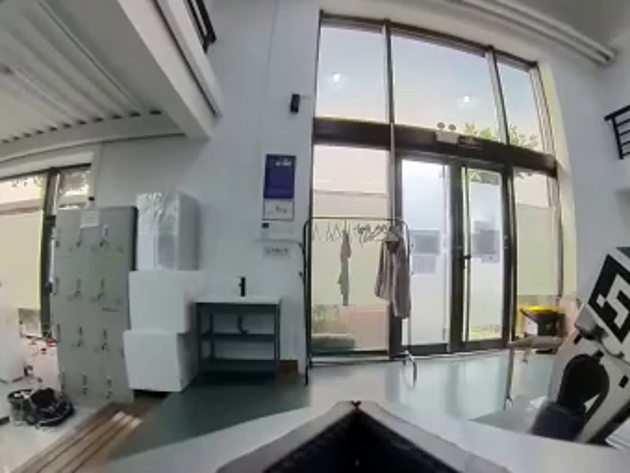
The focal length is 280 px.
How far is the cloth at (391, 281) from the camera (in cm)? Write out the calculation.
Real size ≈ 74.7 cm
Endpoints: (390, 236), (393, 314)
Size in the image = √((393 − 390)² + (314 − 236)²) = 78 px
Distance from the camera = focal length × real size ÷ size in the image = 280 × 74.7 ÷ 78 = 268.2 cm
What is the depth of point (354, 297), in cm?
283.9
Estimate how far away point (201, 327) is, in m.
2.086
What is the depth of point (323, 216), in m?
2.790
